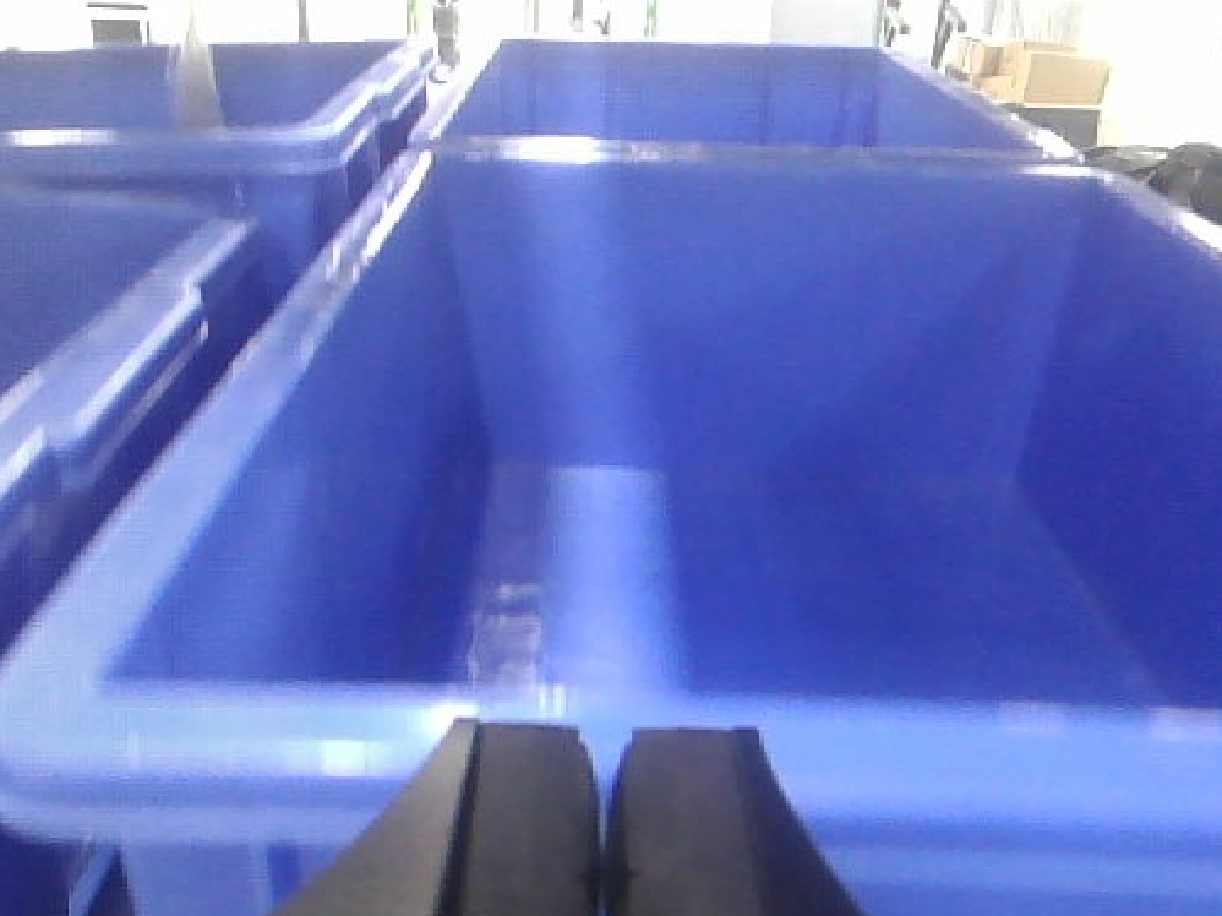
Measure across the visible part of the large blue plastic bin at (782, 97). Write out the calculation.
Real span: about 34.5 cm
Edge pixels: (450, 89), (988, 102)
Apparent span = sqrt((988 - 450)^2 + (102 - 89)^2) = 538 px
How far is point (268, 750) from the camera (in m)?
0.19
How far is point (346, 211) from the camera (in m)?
0.54
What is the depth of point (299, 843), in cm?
19.8
